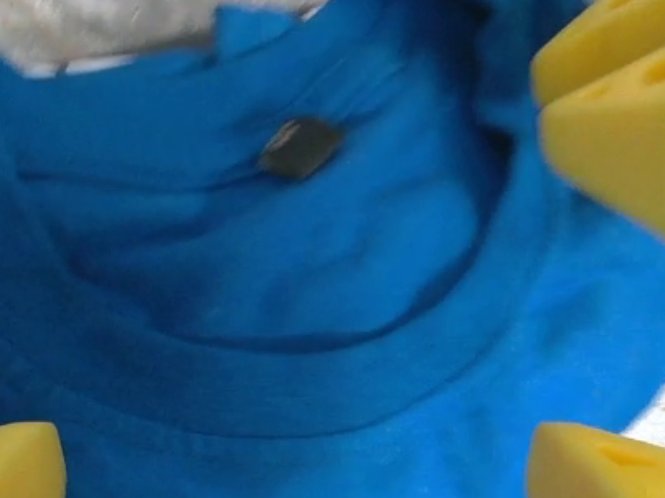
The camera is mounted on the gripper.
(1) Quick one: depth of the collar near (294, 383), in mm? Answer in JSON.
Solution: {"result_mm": 124}
